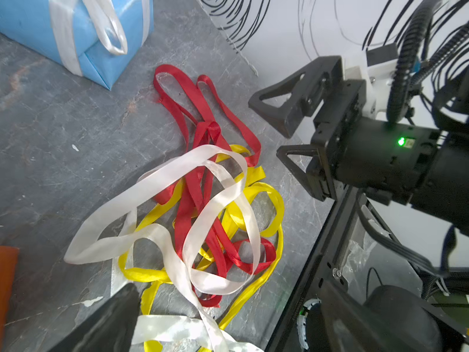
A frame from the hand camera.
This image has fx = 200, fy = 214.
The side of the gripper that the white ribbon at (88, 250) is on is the left.
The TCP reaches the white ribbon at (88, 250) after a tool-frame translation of 0.123 m left, 0.043 m down and 0.065 m forward.
